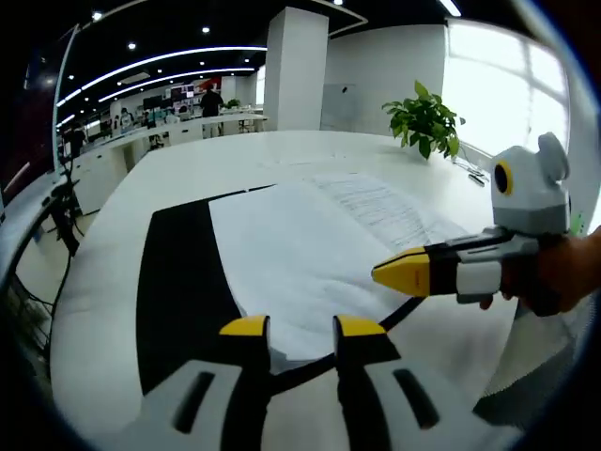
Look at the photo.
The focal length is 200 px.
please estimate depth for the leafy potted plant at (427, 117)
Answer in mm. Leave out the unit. 635
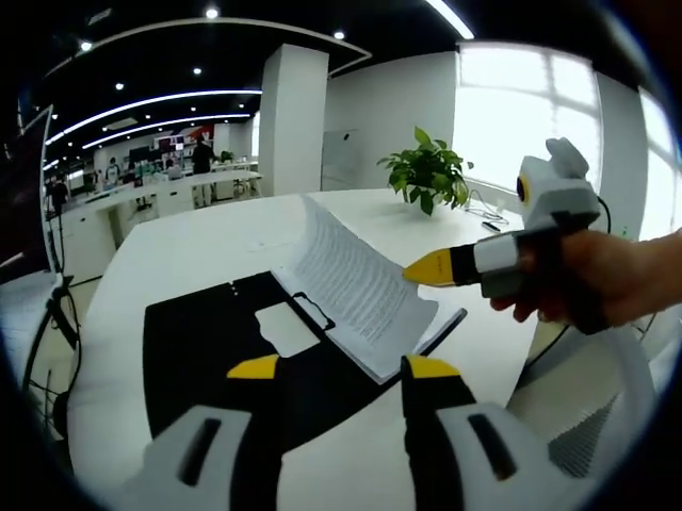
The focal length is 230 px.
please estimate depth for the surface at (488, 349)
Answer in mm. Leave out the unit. 265
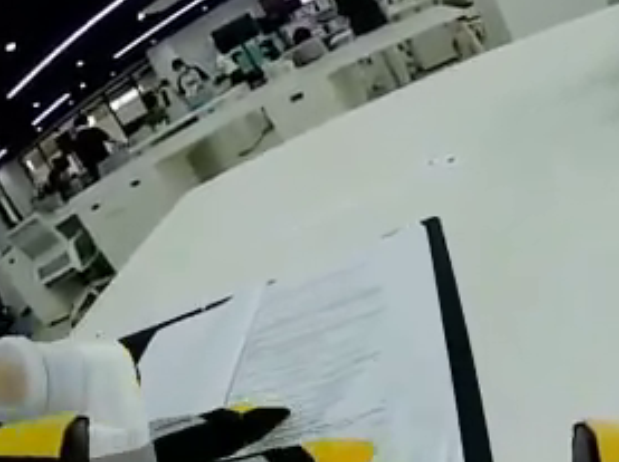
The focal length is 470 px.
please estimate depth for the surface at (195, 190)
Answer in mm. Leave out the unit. 1283
